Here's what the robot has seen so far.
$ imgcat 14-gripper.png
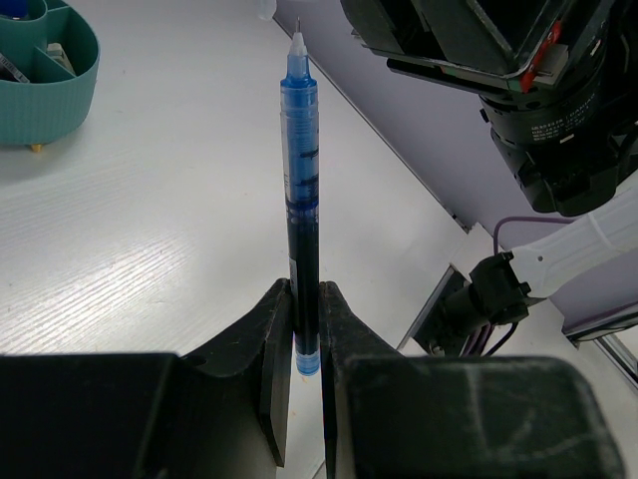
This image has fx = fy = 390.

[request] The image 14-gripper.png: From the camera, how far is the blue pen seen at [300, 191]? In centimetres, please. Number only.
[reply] 10.3
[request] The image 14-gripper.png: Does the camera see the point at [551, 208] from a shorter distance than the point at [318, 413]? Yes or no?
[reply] yes
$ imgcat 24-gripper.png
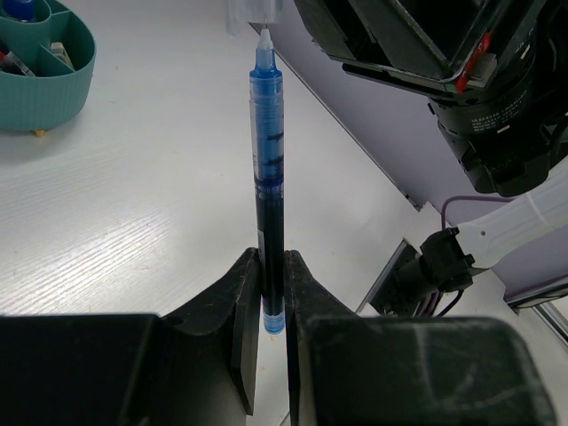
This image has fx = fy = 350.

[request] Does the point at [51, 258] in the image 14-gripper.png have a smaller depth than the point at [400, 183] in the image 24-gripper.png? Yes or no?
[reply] yes
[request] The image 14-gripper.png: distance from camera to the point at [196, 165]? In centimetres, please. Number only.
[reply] 49.1
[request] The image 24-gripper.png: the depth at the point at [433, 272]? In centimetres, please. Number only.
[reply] 53.0
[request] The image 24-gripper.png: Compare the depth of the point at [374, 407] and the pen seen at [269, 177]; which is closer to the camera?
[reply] point at [374, 407]
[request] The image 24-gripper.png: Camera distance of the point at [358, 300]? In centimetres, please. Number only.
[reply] 53.7
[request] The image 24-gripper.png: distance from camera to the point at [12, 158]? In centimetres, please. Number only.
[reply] 36.5
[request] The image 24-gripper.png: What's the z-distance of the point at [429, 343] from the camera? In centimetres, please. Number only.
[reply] 3.2
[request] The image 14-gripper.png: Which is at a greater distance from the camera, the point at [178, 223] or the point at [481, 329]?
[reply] point at [481, 329]
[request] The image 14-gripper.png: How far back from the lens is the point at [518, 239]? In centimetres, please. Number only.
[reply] 78.7
